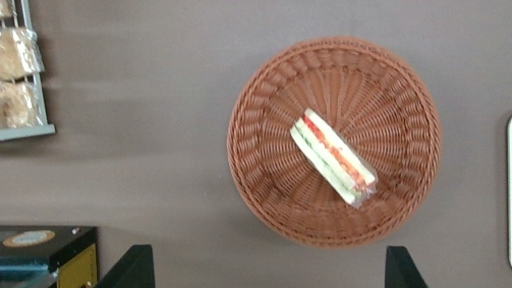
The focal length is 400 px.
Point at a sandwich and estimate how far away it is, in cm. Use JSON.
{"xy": [333, 157], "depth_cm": 50.8}
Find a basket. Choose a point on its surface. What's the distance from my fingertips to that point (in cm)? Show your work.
Where the fingertips would meet: at (272, 251), depth: about 16.3 cm
Basket: at (269, 89), depth: about 56.4 cm
Forward = object depth - fingertip depth = 56.4 - 16.3 = 40.1 cm
Right of the fingertips: about -3.5 cm
Down from the fingertips: about -10.4 cm
Straight-line distance = sqrt(forward^2 + right^2 + down^2) = sqrt(40.1^2 + (-3.5)^2 + (-10.4)^2) = 41.6 cm
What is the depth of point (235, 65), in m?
0.59
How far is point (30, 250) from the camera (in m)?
0.51
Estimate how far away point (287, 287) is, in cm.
61.8
